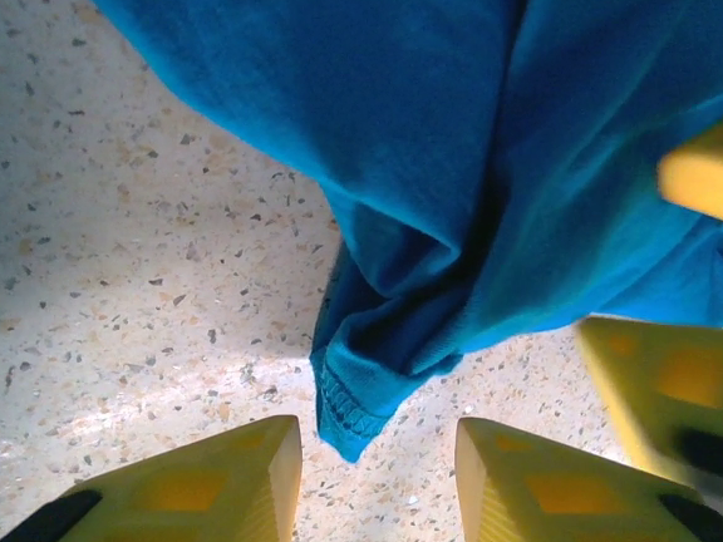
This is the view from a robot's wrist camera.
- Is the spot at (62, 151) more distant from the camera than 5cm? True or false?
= true
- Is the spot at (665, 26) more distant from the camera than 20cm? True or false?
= false
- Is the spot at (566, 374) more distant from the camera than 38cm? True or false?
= false
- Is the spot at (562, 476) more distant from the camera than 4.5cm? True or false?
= true
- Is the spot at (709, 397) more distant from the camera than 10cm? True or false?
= false
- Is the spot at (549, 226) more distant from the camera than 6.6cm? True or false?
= true
